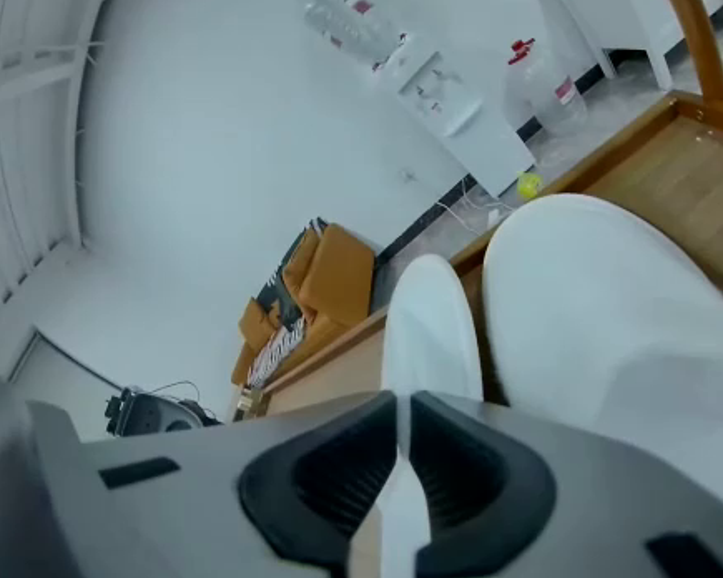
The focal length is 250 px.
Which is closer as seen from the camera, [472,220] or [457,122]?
[457,122]

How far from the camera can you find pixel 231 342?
2703mm

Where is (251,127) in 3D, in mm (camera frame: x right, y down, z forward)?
(-679, -933, 1287)

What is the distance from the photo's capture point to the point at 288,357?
69.88 inches

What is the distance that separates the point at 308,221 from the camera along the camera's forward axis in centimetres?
171.4

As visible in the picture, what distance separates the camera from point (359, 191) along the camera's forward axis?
1.514 meters

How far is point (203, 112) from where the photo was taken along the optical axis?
1.229m

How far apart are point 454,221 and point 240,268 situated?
176.4 cm

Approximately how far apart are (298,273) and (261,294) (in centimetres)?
108.5

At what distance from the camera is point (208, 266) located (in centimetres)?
213.1

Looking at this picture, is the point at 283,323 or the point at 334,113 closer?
the point at 334,113

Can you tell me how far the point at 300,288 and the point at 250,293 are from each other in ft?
3.884

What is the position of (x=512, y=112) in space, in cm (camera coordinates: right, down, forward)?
(79.0, -96.4, 100.9)

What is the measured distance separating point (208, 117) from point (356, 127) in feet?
3.050

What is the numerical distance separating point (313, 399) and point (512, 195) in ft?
4.139

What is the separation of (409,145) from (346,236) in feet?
2.419

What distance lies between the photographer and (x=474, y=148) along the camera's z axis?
3.214 feet

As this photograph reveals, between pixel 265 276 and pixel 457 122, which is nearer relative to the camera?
pixel 457 122

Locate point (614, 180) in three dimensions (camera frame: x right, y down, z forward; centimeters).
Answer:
(16.1, -7.0, 10.3)

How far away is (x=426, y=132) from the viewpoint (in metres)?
1.194

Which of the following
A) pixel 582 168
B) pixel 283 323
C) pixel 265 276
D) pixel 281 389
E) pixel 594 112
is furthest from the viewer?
pixel 265 276

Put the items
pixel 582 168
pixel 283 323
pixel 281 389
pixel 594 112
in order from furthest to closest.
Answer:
1. pixel 283 323
2. pixel 594 112
3. pixel 281 389
4. pixel 582 168

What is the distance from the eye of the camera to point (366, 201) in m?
1.561
